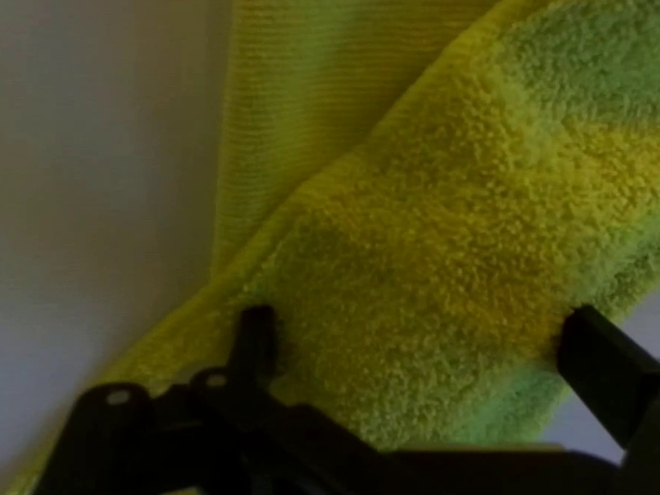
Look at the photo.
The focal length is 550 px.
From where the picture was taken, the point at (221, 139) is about 13.8 cm away.
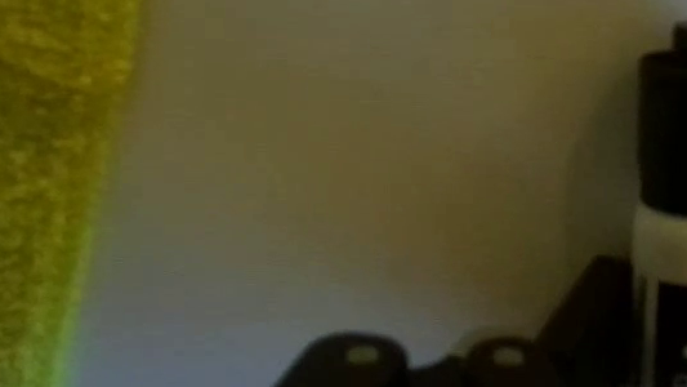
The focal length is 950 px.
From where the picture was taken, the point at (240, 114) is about 15.6 cm away.
